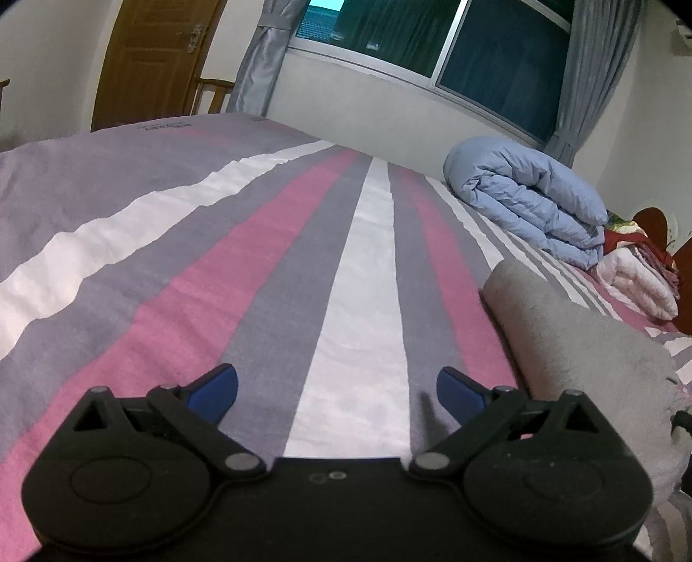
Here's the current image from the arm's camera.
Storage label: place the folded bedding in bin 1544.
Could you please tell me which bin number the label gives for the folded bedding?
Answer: Bin 1544
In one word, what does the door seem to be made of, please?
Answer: Wood
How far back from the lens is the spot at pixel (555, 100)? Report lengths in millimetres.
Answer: 1311 mm, roughly.
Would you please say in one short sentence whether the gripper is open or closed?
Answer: The gripper is open.
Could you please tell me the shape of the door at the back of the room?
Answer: Tall and rectangular
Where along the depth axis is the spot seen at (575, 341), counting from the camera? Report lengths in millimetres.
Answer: Estimated at 190 mm.
